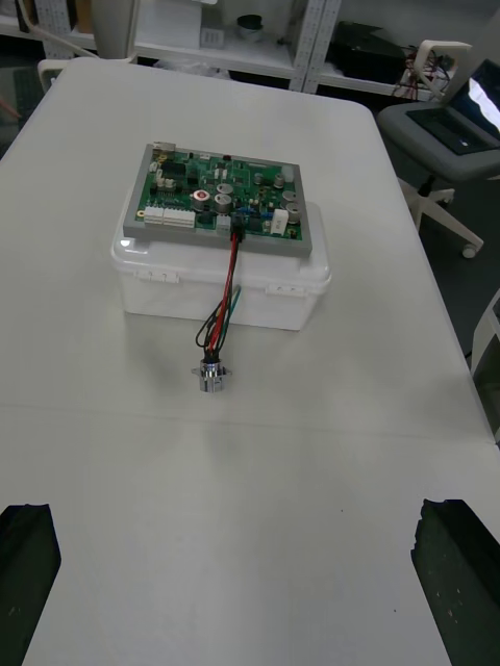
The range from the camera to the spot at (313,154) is 84.5 cm.
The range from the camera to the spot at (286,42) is 255.9 cm.
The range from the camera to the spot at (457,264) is 177.1 cm.
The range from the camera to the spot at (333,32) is 235.8 cm.
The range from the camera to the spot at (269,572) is 36.9 cm.
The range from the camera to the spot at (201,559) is 36.8 cm.
